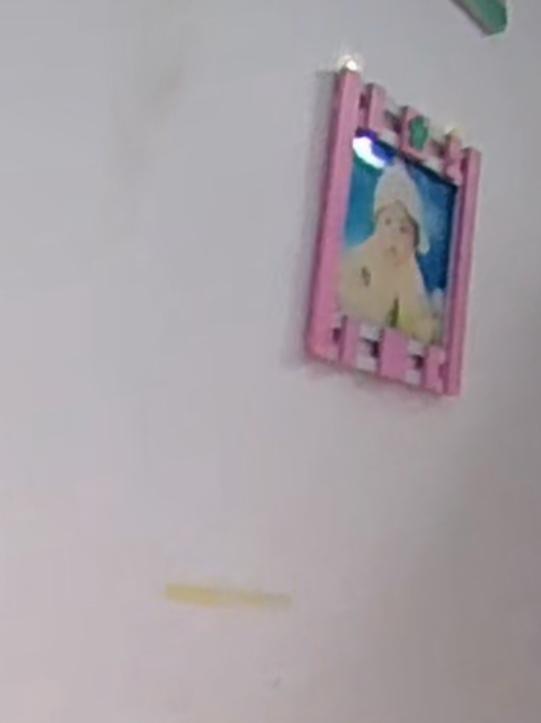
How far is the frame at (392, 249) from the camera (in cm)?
155.6
